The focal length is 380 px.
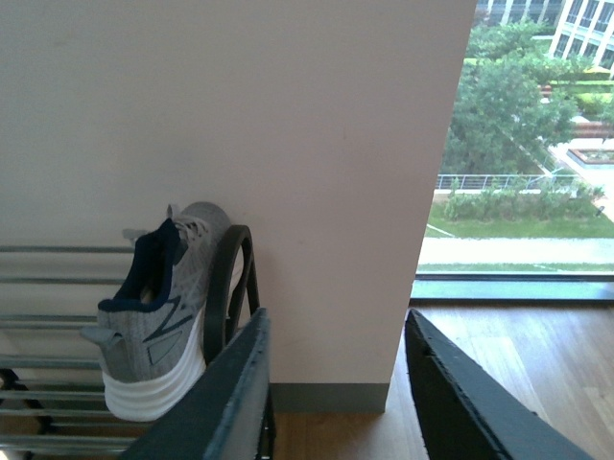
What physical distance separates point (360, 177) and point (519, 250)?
80.6 cm

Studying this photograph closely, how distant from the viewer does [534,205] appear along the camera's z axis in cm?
98.9

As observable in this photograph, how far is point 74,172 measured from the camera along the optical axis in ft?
1.568

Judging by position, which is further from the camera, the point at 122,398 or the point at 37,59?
the point at 37,59

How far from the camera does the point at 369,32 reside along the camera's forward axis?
1.257 ft

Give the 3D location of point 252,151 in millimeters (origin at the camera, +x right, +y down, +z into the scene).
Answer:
(-65, -99, 458)

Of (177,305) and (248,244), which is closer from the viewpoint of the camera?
(177,305)

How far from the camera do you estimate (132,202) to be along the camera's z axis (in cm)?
50.0

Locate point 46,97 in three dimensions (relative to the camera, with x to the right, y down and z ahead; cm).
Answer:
(-29.5, -15.6, 42.9)

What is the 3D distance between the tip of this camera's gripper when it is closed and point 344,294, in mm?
499

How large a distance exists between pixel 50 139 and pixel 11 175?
0.272 ft

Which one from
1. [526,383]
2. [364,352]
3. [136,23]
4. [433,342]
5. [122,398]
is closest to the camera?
[433,342]

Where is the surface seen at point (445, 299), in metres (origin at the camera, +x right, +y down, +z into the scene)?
(0.388, 0.182, 1.068)

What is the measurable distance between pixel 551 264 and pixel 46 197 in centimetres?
121.5

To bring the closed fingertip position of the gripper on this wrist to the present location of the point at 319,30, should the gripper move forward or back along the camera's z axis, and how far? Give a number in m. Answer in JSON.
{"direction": "forward", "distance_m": 0.283}

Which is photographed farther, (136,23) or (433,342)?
(136,23)

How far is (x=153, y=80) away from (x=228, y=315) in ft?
0.879

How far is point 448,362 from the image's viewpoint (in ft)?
0.251

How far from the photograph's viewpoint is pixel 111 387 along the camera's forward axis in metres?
0.286

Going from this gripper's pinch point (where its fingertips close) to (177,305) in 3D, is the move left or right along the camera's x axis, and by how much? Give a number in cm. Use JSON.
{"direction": "left", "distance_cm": 11.3}

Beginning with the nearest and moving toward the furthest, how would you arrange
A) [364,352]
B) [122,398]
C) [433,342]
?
[433,342] < [122,398] < [364,352]

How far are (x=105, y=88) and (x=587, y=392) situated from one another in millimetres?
1093

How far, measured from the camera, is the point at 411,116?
431 mm

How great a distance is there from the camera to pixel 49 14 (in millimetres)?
385

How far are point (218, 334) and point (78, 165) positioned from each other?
0.303 metres

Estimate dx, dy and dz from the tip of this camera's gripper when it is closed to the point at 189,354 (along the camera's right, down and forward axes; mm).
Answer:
(-104, 75, 211)

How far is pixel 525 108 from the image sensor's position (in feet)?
2.738
